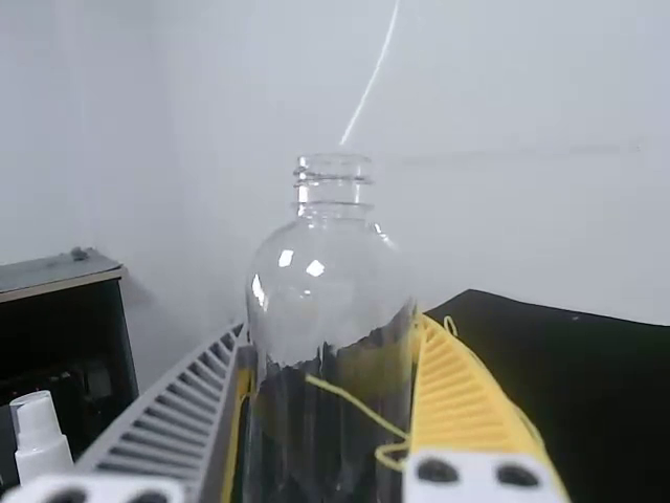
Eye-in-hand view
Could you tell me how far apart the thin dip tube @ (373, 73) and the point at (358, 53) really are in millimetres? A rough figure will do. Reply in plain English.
The distance separating the thin dip tube @ (373, 73) and the point at (358, 53) is roughly 34mm.

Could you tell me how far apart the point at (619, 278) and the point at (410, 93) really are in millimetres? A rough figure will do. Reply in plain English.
The distance separating the point at (619, 278) and the point at (410, 93) is roughly 288mm.

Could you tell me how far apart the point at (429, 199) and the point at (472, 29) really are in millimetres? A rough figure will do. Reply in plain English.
The distance separating the point at (429, 199) and the point at (472, 29) is roughly 182mm.

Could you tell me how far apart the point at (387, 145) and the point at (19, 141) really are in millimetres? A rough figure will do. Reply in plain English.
The distance separating the point at (387, 145) and the point at (19, 141) is roughly 859mm.

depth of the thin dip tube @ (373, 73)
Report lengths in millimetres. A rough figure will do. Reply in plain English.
The thin dip tube @ (373, 73) is at a depth of 580mm.

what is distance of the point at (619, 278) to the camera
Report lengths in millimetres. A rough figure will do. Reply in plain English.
In camera coordinates, the point at (619, 278) has a depth of 433mm.

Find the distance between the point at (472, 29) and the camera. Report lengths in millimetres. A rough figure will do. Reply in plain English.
The estimated depth of the point at (472, 29) from the camera is 484mm.

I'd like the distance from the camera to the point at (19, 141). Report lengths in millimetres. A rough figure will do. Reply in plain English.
Looking through the camera, the point at (19, 141) is about 1025mm away.

